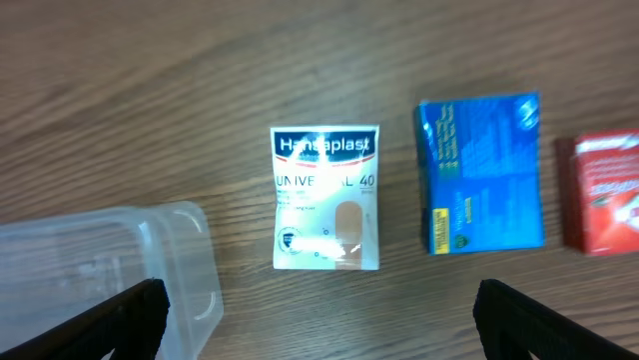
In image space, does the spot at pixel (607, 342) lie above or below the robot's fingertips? Below
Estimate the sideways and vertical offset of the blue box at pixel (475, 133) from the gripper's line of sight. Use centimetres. Right 11.2 centimetres, up 0.5 centimetres
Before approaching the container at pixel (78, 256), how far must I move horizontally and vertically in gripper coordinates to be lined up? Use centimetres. Left 22.1 centimetres, down 11.7 centimetres
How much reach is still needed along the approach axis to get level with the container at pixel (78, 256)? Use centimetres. 16.6 centimetres
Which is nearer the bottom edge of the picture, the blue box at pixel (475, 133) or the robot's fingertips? The robot's fingertips
